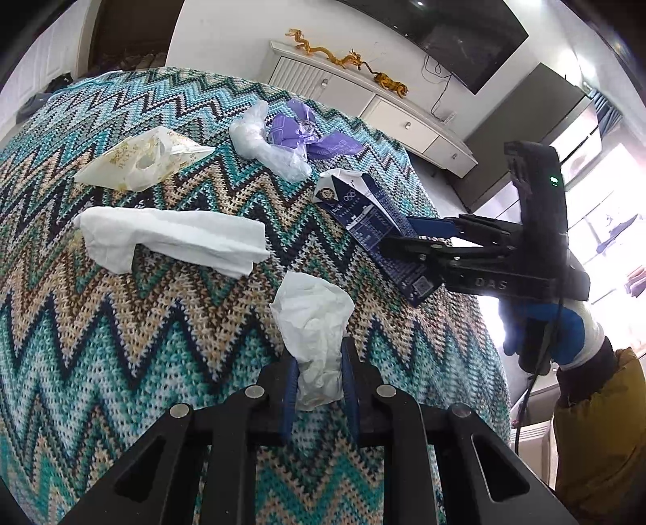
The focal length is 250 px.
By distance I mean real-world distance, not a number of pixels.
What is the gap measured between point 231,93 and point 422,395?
383 mm

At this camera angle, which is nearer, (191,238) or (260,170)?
(191,238)

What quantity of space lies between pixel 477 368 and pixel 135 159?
1.060ft

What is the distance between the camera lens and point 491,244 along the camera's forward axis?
180 millimetres

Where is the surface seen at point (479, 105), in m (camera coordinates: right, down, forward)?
(1.340, -1.470, 1.350)

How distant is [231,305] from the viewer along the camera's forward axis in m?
0.132

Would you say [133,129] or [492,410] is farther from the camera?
[492,410]

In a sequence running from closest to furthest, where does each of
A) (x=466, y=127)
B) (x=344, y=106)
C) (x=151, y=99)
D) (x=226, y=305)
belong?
(x=226, y=305) → (x=151, y=99) → (x=344, y=106) → (x=466, y=127)

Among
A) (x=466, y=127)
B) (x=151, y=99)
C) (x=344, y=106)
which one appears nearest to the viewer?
(x=151, y=99)

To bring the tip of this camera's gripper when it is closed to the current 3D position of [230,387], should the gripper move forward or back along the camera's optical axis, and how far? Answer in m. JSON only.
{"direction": "back", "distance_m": 0.020}

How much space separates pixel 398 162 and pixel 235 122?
0.846 feet

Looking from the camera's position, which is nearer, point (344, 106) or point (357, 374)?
point (357, 374)

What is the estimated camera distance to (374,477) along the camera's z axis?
11.5cm

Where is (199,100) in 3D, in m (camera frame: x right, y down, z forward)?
(-0.139, -0.210, 0.207)

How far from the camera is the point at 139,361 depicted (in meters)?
0.094

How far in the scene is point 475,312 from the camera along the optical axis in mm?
241

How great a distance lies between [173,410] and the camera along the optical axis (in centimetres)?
6.2

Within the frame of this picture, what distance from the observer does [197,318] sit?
0.119 m

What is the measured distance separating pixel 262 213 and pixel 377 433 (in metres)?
0.154

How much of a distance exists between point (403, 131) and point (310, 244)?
1.610 m

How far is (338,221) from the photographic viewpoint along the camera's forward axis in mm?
197

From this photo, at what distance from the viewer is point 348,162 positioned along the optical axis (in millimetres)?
264

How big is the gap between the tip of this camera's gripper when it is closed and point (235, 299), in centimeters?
5.3

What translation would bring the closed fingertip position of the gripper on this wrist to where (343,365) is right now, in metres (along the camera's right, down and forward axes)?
(0.010, -0.001, -0.034)

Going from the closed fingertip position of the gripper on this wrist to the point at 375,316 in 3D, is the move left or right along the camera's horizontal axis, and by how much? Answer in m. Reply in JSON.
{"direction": "right", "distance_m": 0.041}

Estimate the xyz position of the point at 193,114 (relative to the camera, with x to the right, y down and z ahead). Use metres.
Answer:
(-0.131, -0.175, 0.192)

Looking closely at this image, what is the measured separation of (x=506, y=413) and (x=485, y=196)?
2.041 m
